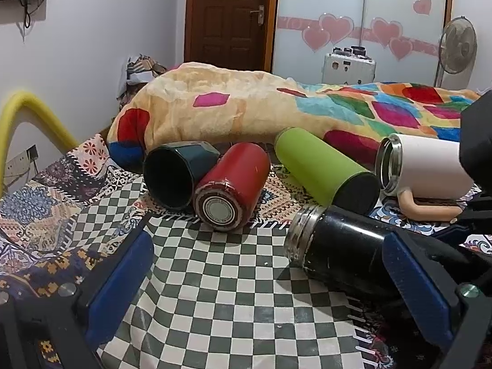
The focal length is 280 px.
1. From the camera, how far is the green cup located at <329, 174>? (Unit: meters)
0.288 meters.
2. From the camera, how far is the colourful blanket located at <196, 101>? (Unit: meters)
0.695 meters.
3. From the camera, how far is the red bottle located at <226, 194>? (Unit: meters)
0.245 meters.
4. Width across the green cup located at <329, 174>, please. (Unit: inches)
2.4 inches.
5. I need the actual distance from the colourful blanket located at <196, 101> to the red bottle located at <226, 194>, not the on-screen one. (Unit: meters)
0.505 meters.
